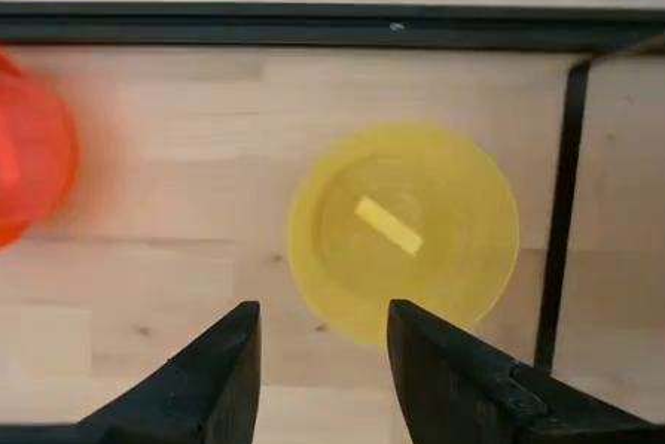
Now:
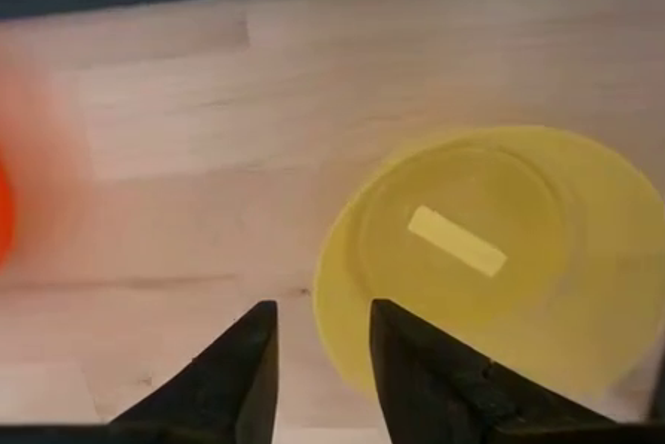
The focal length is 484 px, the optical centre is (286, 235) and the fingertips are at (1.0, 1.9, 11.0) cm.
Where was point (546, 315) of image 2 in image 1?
[451, 291]
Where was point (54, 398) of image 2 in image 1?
[58, 342]
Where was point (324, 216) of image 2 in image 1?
[297, 199]
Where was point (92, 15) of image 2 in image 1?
[168, 49]
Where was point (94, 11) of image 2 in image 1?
[169, 47]
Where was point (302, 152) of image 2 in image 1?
[286, 153]
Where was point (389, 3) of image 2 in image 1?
[351, 64]
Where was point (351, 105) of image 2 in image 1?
[322, 123]
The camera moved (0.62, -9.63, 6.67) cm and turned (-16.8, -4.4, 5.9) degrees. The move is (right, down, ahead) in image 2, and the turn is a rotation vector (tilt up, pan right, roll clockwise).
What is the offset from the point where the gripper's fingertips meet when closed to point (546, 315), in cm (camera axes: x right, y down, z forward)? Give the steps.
Match in image 1: (451, 291)
Lens distortion: small
With the camera's turn undone = (451, 291) rotated by (16.8, 4.4, -5.9) degrees = (494, 127)
Disparity in y = 127 - 315 = -188 px
Pixels from centre = 127 - 235 = -108 px
Depth = (focal length · move down - pixels from centre · move ahead) / disparity = (484 · (-9.63) - (-108) · 6.67) / (-188) = (-4660.92 - (-720.36)) / (-188) = -3940.56 / (-188) = 21.0 cm
Right of the camera = (x - centre x) · depth / focal length = (546 - 286) · 21.0 / 484 = 11.3 cm
Down from the camera = (y - centre y) · depth / focal length = (315 - 235) · 21.0 / 484 = 3.5 cm
From the fingertips = (right, down, depth) - fingertips = (11.3, 3.5, 21.0) - (1.0, 1.9, 11.0) = (10.3, 1.6, 10.0) cm
Between the fingers? no
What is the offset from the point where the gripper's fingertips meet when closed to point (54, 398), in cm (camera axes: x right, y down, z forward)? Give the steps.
Match in image 1: (58, 342)
Lens distortion: small
With the camera's turn undone = (58, 342) rotated by (16.8, 4.4, -5.9) degrees = (112, 217)
Disparity in y = 217 - 398 = -181 px
Pixels from centre = 217 - 235 = -18 px
Depth = (focal length · move down - pixels from centre · move ahead) / disparity = (484 · (-9.63) - (-18) · 6.67) / (-181) = (-4660.92 - (-120.06)) / (-181) = -4540.86 / (-181) = 25.1 cm
Right of the camera ≈ -12.2 cm
Down from the camera ≈ 8.5 cm
From the fingertips = (right, down, depth) - fingertips = (-12.2, 8.5, 25.1) - (1.0, 1.9, 11.0) = (-13.2, 6.6, 14.1) cm
Between the fingers? no
